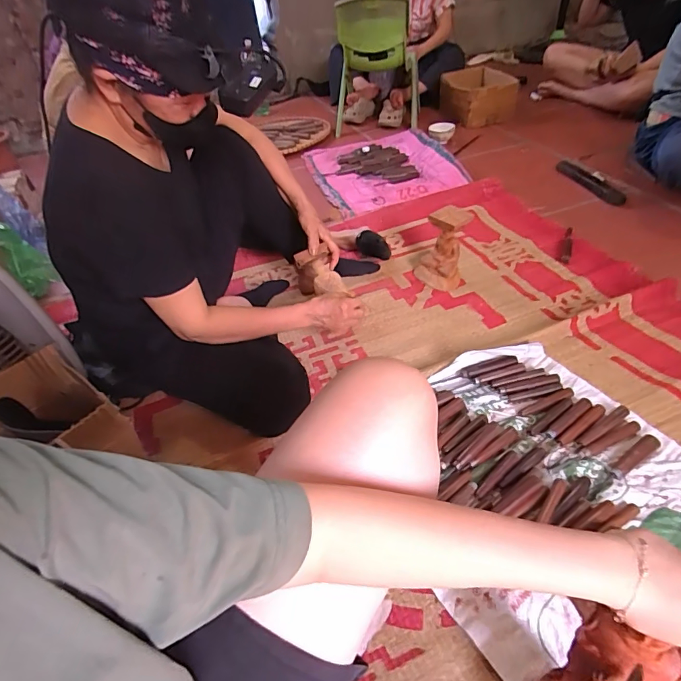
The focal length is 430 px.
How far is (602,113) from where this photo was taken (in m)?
1.897

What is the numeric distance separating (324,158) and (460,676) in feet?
5.709

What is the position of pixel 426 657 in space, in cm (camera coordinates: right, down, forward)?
(10.9, 40.3, 54.6)

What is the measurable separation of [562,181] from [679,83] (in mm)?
378

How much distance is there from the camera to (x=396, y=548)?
0.299m

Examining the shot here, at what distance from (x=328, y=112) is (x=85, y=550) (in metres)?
2.399

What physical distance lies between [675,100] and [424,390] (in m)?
1.498

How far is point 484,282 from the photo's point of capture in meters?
1.107

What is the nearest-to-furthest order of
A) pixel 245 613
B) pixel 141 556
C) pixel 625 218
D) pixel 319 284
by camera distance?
pixel 141 556 < pixel 245 613 < pixel 319 284 < pixel 625 218

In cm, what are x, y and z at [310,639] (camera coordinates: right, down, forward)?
(-2.4, 23.9, 34.4)

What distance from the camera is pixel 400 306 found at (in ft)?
3.498

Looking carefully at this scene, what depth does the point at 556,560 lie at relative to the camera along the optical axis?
0.312 meters

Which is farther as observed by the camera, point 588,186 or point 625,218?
point 588,186

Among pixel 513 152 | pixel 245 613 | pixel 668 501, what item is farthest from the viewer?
pixel 513 152

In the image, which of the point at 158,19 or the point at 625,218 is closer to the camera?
the point at 158,19

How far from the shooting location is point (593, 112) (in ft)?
6.335

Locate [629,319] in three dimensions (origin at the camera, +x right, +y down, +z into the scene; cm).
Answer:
(64.1, -4.7, 95.4)

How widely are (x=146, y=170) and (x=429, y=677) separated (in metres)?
0.813

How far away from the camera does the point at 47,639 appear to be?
20.0 centimetres

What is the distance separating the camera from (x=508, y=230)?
4.115 ft

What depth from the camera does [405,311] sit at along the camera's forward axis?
105.0 cm

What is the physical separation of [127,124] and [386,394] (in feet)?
1.869

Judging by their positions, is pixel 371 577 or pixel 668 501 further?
pixel 668 501
